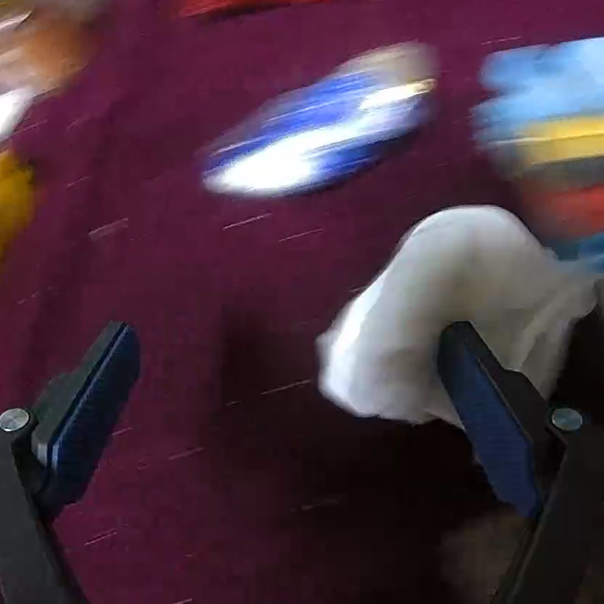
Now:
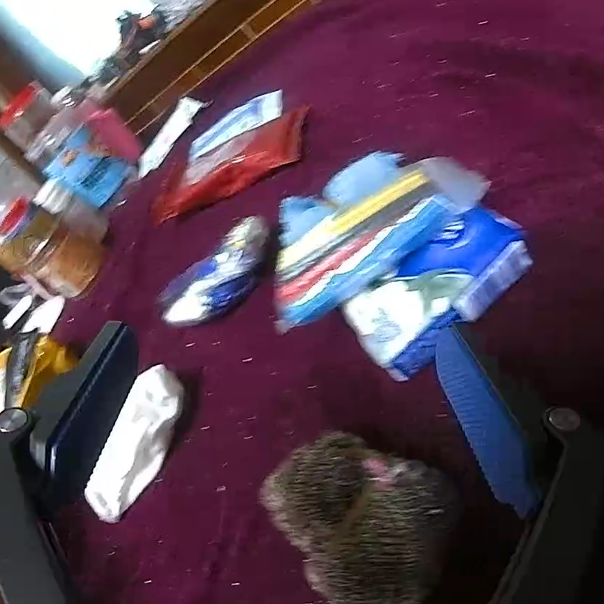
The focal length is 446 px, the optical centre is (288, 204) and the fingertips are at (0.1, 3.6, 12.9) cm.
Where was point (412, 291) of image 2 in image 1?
out of view
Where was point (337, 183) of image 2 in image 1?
[584, 55]
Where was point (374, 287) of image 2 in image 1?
out of view
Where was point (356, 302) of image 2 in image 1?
out of view
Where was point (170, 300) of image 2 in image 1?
[230, 153]
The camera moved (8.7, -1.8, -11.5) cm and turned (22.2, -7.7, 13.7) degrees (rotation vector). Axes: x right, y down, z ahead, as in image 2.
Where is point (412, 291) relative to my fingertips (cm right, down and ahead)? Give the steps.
Match in image 1: out of view, so can't triangulate
Depth by eye ≈ 16.5 cm
Right of the camera ≈ 4.8 cm
Down from the camera ≈ 3.3 cm
Offset = (right, down, depth) − fingertips = (4.8, 3.3, 16.5) − (0.1, 3.6, 12.9) = (4.7, -0.3, 3.6) cm
Is that point where the fingertips would close? no
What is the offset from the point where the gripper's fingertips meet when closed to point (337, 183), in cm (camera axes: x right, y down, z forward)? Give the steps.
Match in image 1: (584, 55)
Lens distortion: too large to triangulate
Depth by eye ≈ 24.4 cm
Right of the camera = (x − centre x) × depth ÷ focal length = (337 − 288) × 24.4 ÷ 446 = 2.7 cm
Down from the camera = (y − centre y) × depth ÷ focal length = (183 − 204) × 24.4 ÷ 446 = -1.1 cm
Offset = (right, down, depth) − fingertips = (2.7, -1.1, 24.4) − (0.1, 3.6, 12.9) = (2.6, -4.7, 11.5) cm
Is that point where the fingertips would close? no
